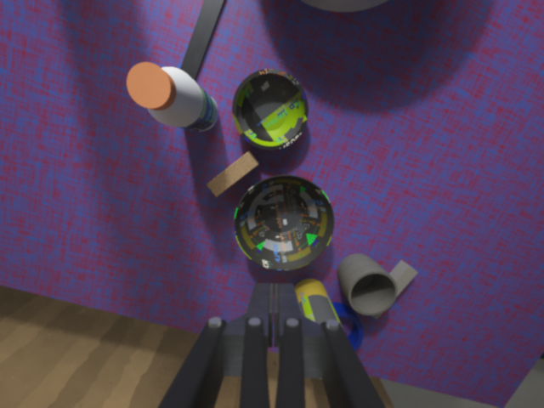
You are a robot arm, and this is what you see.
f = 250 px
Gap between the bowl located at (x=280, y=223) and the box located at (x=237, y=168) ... 2.0 centimeters
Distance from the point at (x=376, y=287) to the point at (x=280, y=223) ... 17.9 centimeters
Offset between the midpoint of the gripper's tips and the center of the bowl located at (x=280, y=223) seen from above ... 3.1 centimeters
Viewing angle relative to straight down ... 14 deg
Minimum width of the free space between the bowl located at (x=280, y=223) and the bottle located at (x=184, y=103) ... 8.9 centimeters
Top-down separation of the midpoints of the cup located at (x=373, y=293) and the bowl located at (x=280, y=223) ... 15.6 centimeters
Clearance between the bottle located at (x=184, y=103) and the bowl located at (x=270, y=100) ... 2.1 centimeters
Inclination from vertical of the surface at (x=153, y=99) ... 90 deg
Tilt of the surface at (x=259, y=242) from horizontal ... 54 deg
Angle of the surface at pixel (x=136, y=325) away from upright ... 0 deg
